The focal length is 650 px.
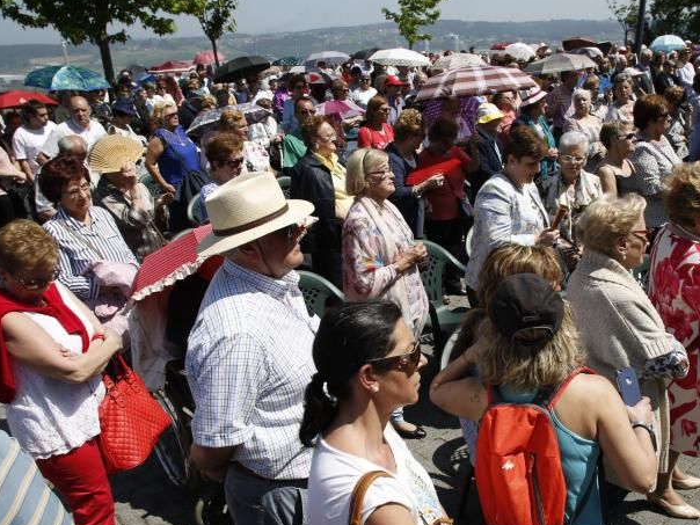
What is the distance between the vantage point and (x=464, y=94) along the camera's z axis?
824 cm

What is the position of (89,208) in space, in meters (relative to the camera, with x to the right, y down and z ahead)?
(-1.51, -0.31, 4.05)

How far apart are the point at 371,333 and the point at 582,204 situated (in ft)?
12.5

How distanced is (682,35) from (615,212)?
49.6 metres

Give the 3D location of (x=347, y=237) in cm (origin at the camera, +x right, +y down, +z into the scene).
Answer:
(-1, -15, 398)

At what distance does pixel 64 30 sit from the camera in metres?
14.0

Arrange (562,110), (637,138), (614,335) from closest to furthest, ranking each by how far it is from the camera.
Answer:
1. (614,335)
2. (637,138)
3. (562,110)

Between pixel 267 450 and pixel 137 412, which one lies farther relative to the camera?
pixel 137 412

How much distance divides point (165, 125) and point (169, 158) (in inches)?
16.3

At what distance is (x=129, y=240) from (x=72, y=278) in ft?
2.75

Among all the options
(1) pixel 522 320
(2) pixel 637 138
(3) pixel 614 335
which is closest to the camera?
(1) pixel 522 320

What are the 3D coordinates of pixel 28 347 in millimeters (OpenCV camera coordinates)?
(-1315, 358, 2844)

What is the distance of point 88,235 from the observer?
155 inches

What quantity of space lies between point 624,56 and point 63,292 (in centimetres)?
1646

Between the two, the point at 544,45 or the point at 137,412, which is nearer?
the point at 137,412

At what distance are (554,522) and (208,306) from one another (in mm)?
1399

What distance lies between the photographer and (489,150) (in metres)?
7.13

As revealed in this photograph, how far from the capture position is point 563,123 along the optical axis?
904cm

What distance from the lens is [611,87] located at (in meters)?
12.5

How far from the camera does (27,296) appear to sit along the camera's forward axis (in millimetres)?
2934

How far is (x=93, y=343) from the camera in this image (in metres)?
3.11

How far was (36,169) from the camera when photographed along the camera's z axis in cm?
873

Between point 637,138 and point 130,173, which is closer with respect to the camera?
point 130,173
